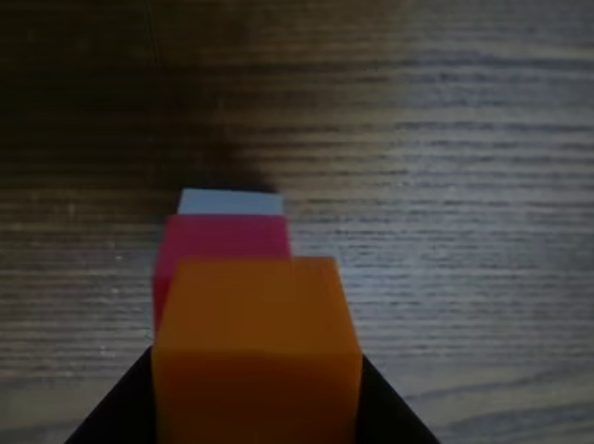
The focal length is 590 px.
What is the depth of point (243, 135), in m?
0.15
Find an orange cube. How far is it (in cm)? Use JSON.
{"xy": [257, 353], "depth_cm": 7.6}
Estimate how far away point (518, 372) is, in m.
0.17
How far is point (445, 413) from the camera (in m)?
0.18
